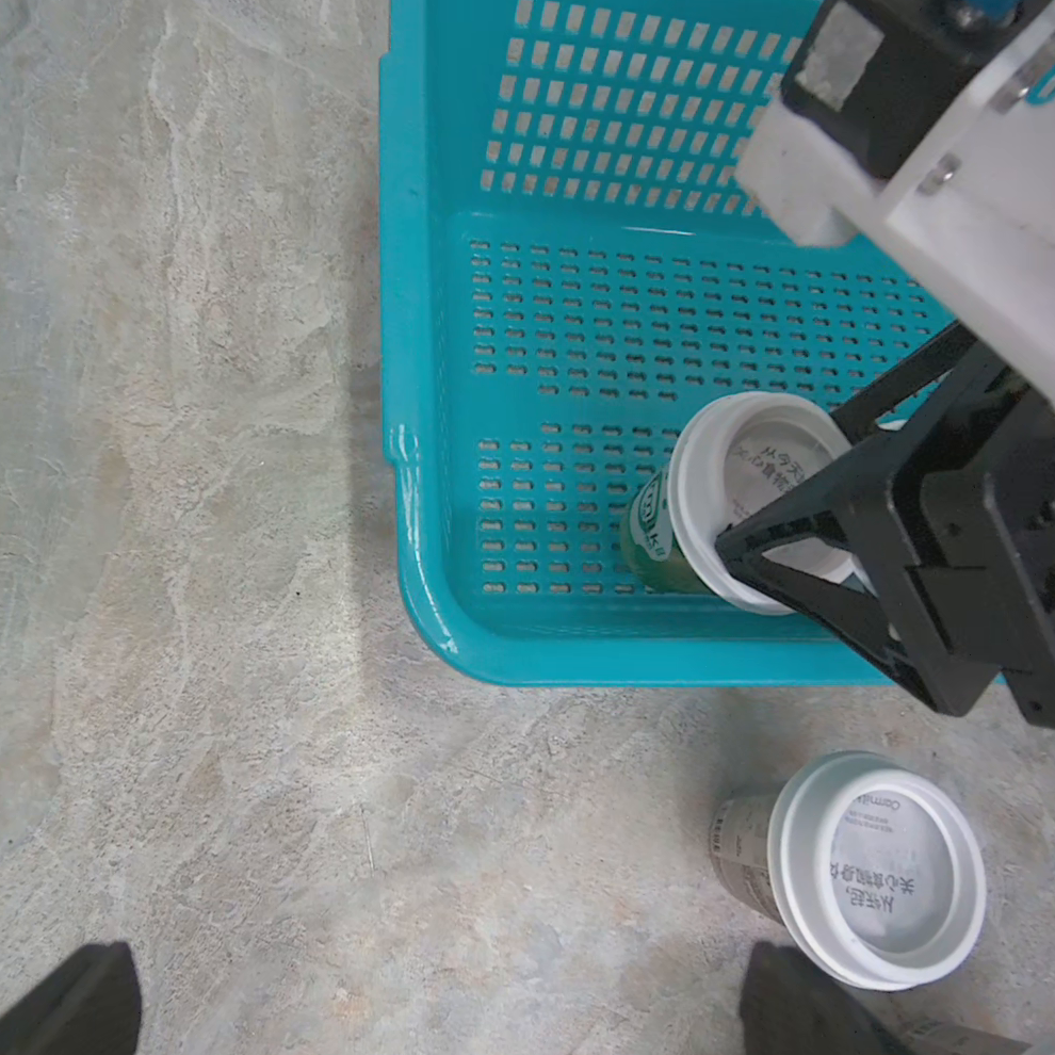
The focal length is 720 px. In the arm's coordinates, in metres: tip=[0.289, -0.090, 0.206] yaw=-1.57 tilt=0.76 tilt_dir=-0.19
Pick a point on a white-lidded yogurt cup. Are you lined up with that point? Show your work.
White-lidded yogurt cup: pixel (735, 472)
Going straight down, the gripper lands at: (359, 842)
Gap right in the image ≈ 0.124 m
Gap up in the image ≈ 0.119 m
Image right, in the arm's axes = (cos(yaw), sin(yaw)) = (cos(-1.57), sin(-1.57)) = (0.001, -1.000)
Image up, in the arm's axes = (-sin(yaw), cos(yaw)) = (1.000, 0.001)
Move = gap right · image right + gap up · image up = 0.124 · (0.001, -1.000) + 0.119 · (1.000, 0.001) = (0.119, -0.124) m
Target = tip + move = (0.289, -0.090) + (0.119, -0.124) = (0.408, -0.214) m
Distance to move = √(0.119² + (-0.124)²) = 0.172 m
Lined up (within 0.02 m)? 0.172 ≥ 0.02, so no
